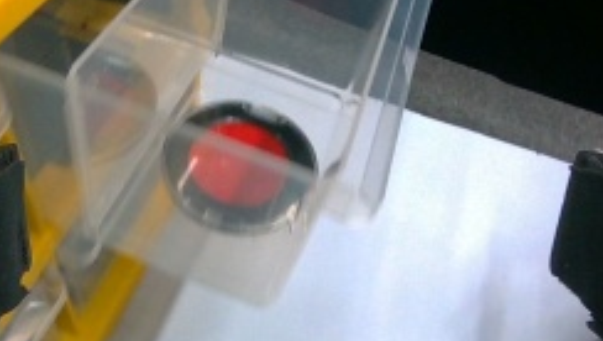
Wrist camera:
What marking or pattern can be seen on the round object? It has a solid red circle in the middle, surrounded by a dark ring.
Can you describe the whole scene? A clear plastic container or cover sits in the upper left, with a round red and dark object seen by it. Yellow parts are visible at the left, and a white surface fills much of the right. Black gripper fingers show at the left and right edges.
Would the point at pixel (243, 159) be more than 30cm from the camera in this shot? no
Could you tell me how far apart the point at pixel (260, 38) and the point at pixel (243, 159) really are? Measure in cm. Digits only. 11.3
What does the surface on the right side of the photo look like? It is a plain, smooth white surface with a grey strip along its far edge.
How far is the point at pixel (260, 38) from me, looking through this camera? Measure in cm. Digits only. 23.9
